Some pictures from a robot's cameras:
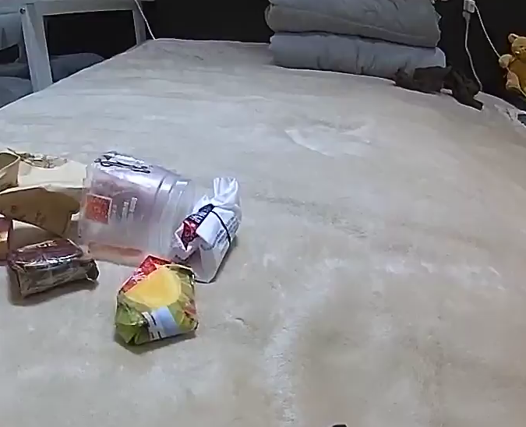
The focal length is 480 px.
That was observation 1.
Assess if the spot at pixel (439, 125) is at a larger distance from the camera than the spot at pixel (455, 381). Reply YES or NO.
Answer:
YES
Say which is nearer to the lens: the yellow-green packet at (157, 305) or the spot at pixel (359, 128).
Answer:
yellow-green packet at (157, 305)
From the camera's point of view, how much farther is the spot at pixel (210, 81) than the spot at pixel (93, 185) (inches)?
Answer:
28.1
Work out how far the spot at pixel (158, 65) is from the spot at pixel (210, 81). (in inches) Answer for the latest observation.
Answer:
12.2
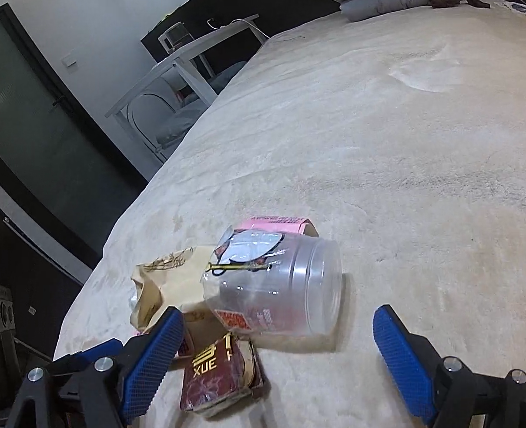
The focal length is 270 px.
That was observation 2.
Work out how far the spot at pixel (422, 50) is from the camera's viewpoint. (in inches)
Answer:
14.3
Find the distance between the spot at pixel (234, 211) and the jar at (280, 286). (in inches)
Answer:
6.4
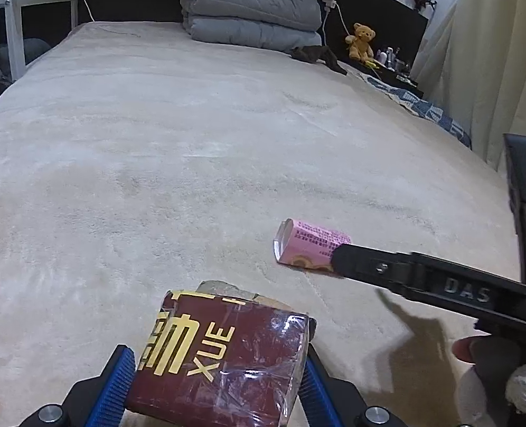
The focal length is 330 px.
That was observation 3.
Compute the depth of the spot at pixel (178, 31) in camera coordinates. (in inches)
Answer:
51.3
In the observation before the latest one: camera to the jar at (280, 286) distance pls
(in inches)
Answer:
5.2
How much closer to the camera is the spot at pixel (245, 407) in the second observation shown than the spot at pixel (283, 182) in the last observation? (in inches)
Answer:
7.4
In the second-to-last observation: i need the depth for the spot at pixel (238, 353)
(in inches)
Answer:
6.5
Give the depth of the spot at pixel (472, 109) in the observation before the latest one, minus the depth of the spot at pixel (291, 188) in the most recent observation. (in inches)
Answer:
-5.2
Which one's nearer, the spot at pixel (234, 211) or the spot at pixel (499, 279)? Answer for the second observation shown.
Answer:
spot at pixel (499, 279)
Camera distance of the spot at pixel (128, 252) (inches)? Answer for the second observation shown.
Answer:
14.4
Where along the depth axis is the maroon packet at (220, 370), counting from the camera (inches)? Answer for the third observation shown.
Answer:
3.5
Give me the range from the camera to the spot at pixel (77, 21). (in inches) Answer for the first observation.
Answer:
77.1
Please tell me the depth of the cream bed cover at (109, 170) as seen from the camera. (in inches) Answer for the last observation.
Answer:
10.4
